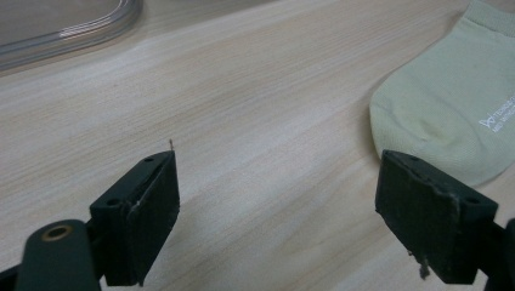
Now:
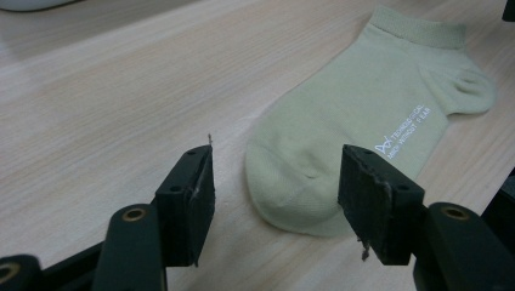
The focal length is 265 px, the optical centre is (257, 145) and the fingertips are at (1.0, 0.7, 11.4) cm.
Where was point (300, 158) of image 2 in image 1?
[413, 123]
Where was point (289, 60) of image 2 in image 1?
[390, 45]
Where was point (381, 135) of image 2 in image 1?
[485, 112]
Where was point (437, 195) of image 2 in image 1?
out of view
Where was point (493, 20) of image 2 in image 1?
out of view
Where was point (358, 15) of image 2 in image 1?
[449, 11]
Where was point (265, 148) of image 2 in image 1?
[385, 110]
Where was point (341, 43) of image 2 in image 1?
[436, 33]
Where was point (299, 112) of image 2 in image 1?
[407, 86]
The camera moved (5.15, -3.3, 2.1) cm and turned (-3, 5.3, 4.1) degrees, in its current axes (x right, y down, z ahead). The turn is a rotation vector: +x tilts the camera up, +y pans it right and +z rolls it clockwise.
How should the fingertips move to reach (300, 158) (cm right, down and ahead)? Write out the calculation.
Same point in image 1: (413, 123)
Lens distortion: small
Without the rotation = (413, 123) rotated by (3, -5.3, -4.1) degrees = (380, 101)
Disparity in x = 380 - 300 = 80 px
Pixels from centre = 380 - 257 = 123 px
Depth = (focal length × move right - pixels from centre × move ahead) / disparity = (265 × 5.15 - 123 × 2.1) / 80 = (1364.75 - 258.3) / 80 = 1106.45 / 80 = 13.8 cm
Right of the camera = (x - centre x) × depth / focal length = (300 - 257) × 13.8 / 265 = 2.2 cm
Down from the camera = (y - centre y) × depth / focal length = (158 - 145) × 13.8 / 265 = 0.7 cm
From the fingertips = (right, down, depth) - fingertips = (2.2, 0.7, 13.8) - (1.0, 0.7, 11.4) = (1.2, 0.0, 2.4) cm
Would the fingertips close on that exact spot? no
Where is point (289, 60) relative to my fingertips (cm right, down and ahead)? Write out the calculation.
Same point in image 1: (390, 45)
Lens distortion: small
Without the rotation = (390, 45) rotated by (3, -5.3, -4.1) degrees = (355, 25)
Disparity in x = 355 - 289 = 66 px
Pixels from centre = 355 - 257 = 98 px
Depth = (focal length × move right - pixels from centre × move ahead) / disparity = (265 × 5.15 - 98 × 2.1) / 66 = (1364.75 - 205.8) / 66 = 1158.95 / 66 = 17.6 cm
Right of the camera = (x - centre x) × depth / focal length = (289 - 257) × 17.6 / 265 = 2.1 cm
Down from the camera = (y - centre y) × depth / focal length = (60 - 145) × 17.6 / 265 = -5.6 cm
From the fingertips = (right, down, depth) - fingertips = (2.1, -5.6, 17.6) - (1.0, 0.7, 11.4) = (1.1, -6.3, 6.2) cm
Would the fingertips close on that exact spot? no
